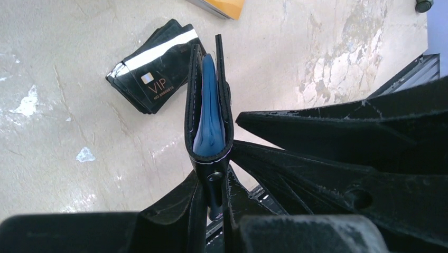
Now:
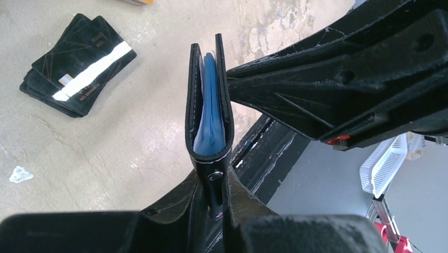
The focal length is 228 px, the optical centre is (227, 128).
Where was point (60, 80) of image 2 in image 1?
[142, 78]
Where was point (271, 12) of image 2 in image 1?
[341, 46]
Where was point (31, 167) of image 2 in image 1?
[96, 151]
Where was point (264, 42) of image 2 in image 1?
[328, 74]
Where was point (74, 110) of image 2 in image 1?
[146, 107]
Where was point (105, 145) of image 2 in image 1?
[161, 144]
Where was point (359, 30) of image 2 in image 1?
moved
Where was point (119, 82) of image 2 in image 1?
hidden
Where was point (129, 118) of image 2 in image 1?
hidden
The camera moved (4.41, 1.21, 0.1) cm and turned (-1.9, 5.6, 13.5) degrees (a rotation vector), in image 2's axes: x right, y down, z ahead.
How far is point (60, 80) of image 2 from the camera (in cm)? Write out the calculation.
Match in image 1: (142, 78)
Lens distortion: small
With the camera's turn undone = (142, 78) rotated by (1.9, -5.6, -13.5) degrees = (104, 93)
Shift in x = 104 - 60 = 44 px
Pixels from centre = 104 - 227 = -123 px
Depth = (focal length * move right - pixels from centre * move ahead) / shift = (228 * 4.41 - (-123) * 0.1) / 44 = (1005.48 - (-12.3)) / 44 = 1017.78 / 44 = 23.1 cm
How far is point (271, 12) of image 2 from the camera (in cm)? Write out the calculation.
Match in image 1: (341, 46)
Lens distortion: small
With the camera's turn undone = (341, 46) rotated by (1.9, -5.6, -13.5) degrees = (294, 19)
Shift in x = 294 - 271 = 23 px
Pixels from centre = 294 - 227 = 67 px
Depth = (focal length * move right - pixels from centre * move ahead) / shift = (228 * 4.41 - 67 * 0.1) / 23 = (1005.48 - 6.7) / 23 = 998.78 / 23 = 43.4 cm
